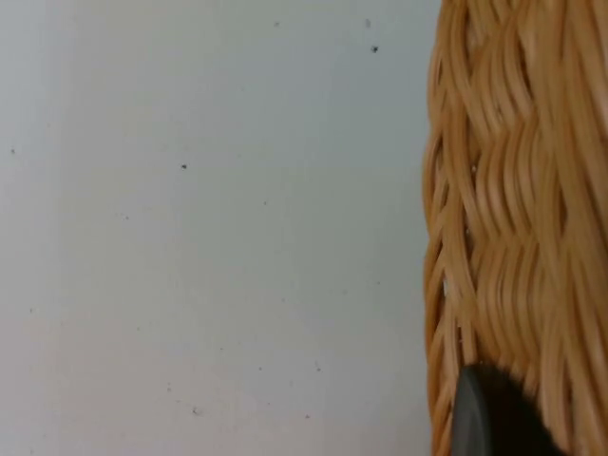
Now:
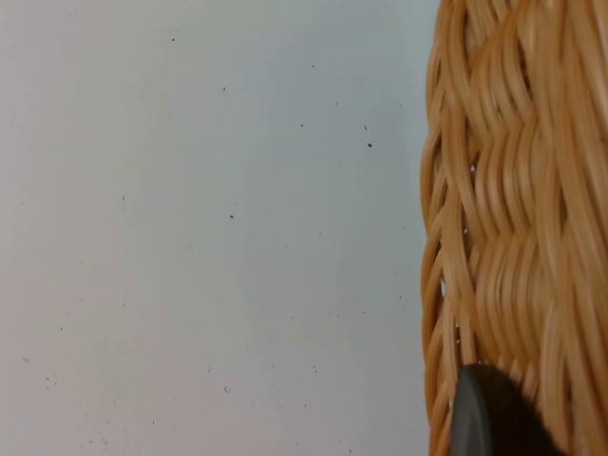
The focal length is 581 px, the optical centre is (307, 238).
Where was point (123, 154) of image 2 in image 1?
[10, 91]
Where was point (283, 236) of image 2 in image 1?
[260, 192]
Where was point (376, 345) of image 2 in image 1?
[398, 326]
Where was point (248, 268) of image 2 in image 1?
[215, 242]
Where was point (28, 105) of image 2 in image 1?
out of view
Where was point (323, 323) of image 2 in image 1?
[326, 306]
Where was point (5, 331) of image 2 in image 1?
out of view
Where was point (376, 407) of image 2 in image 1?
[405, 407]
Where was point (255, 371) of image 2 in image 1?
[237, 384]
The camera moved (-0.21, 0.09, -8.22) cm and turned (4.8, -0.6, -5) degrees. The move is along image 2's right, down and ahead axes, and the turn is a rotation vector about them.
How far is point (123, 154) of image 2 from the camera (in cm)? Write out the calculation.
In image 1: (10, 91)
Lens distortion: small
With the camera's turn undone = (10, 91) rotated by (-4.8, 0.6, 5) degrees = (35, 118)
Parallax in x = 35 − 123 = -88 px
Pixels from centre = 35 − 307 = -272 px
Depth = (focal length × move right − pixels from centre × move ahead) / parallax = (581 × (-0.21) − (-272) × (-8.22)) / (-88) = (-122.01 − 2235.84) / (-88) = -2357.85 / (-88) = 26.8 cm
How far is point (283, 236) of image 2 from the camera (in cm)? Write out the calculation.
In image 1: (260, 192)
Lens distortion: small
With the camera's turn undone = (260, 192) rotated by (-4.8, 0.6, 5) degrees = (268, 237)
Parallax in x = 268 − 283 = -15 px
Pixels from centre = 268 − 307 = -39 px
Depth = (focal length × move right − pixels from centre × move ahead) / parallax = (581 × (-0.21) − (-39) × (-8.22)) / (-15) = (-122.01 − 320.58) / (-15) = -442.59 / (-15) = 29.5 cm
